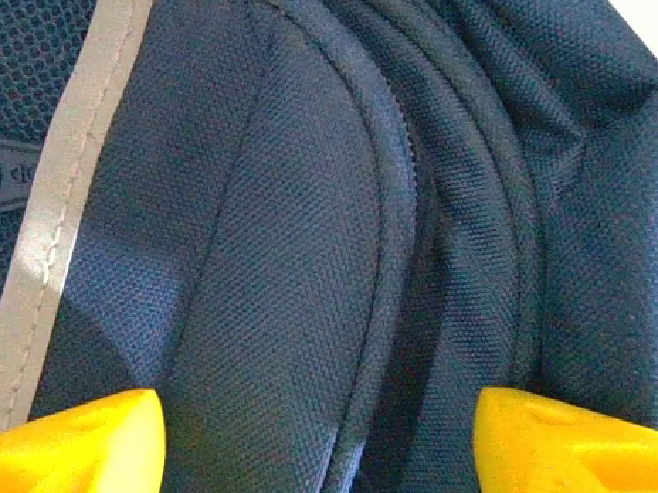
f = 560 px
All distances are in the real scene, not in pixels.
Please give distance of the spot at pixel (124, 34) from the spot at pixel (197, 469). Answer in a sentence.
The estimated distance from the spot at pixel (197, 469) to the spot at pixel (124, 34) is 7.6 cm.
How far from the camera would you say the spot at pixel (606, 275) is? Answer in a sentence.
The z-distance from the camera to the spot at pixel (606, 275) is 8.6 cm.
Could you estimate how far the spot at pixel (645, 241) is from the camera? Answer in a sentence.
From where the picture was taken, the spot at pixel (645, 241) is about 8.3 cm away.
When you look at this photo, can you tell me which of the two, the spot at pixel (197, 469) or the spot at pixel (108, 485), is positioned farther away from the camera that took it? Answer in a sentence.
Of the spot at pixel (197, 469) and the spot at pixel (108, 485), the one farther from the camera is the spot at pixel (197, 469).
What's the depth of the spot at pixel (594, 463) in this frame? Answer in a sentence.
The spot at pixel (594, 463) has a depth from the camera of 7.4 cm.
